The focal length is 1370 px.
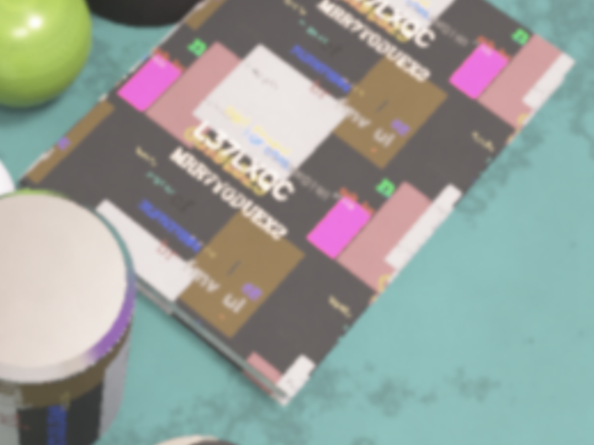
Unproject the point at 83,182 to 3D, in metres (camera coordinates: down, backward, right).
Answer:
(-0.018, -0.599, -0.094)

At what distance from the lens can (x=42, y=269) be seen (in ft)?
1.558

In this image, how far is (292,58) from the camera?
0.644 m

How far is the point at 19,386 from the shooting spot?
46.4 cm

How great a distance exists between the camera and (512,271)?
630mm

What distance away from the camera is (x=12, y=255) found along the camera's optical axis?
475mm

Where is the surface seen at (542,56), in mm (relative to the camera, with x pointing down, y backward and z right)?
(-78, -666, 115)

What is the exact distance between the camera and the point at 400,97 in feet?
2.112

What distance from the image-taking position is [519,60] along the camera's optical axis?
663mm

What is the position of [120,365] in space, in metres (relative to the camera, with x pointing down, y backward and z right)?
(0.053, -0.506, -0.066)

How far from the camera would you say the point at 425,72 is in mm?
652

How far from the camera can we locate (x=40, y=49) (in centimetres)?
58.3
